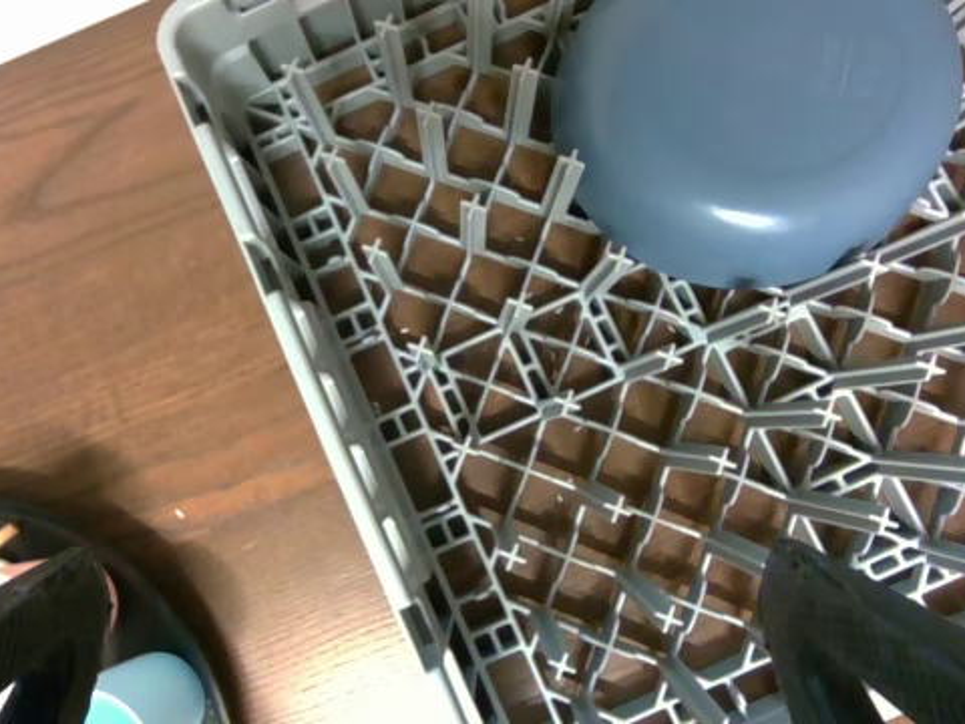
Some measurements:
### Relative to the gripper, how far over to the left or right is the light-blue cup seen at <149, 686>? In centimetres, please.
Left: 14.6 cm.

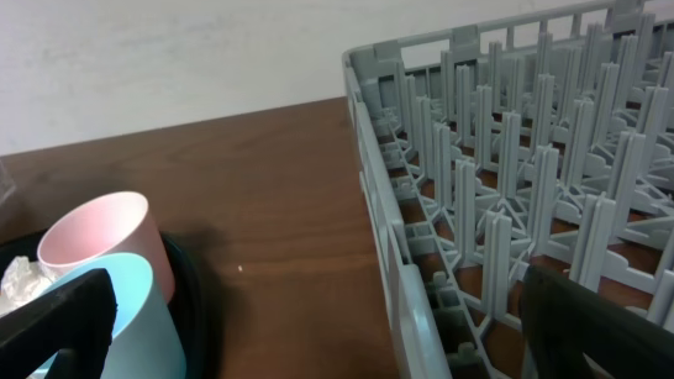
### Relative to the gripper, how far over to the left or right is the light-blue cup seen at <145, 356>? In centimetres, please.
Left: 9.1 cm.

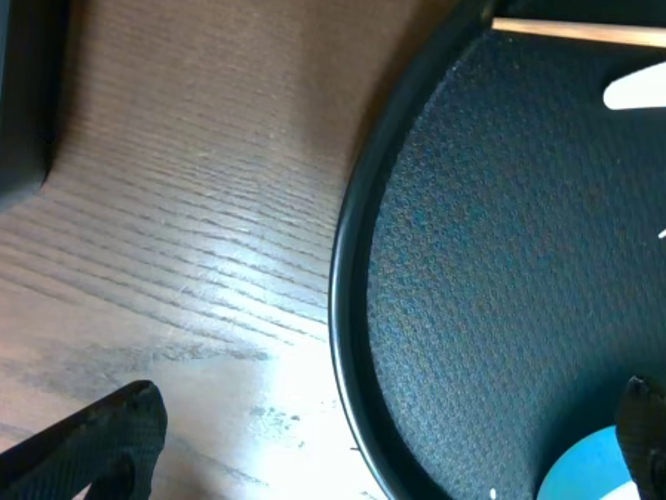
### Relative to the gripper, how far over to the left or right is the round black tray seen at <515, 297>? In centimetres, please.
Right: 5.8 cm.

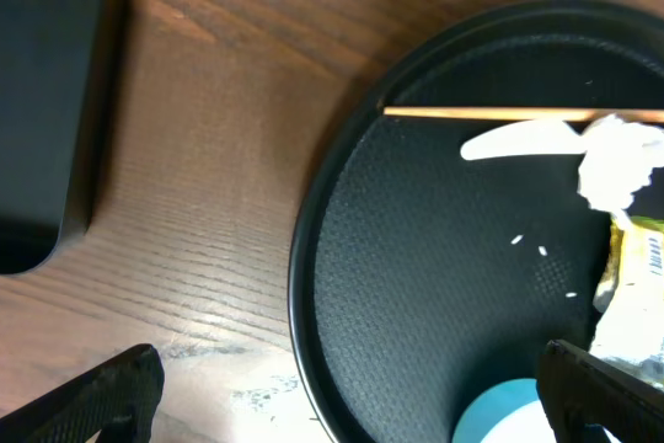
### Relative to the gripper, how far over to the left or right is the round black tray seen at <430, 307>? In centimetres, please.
Right: 5.4 cm.

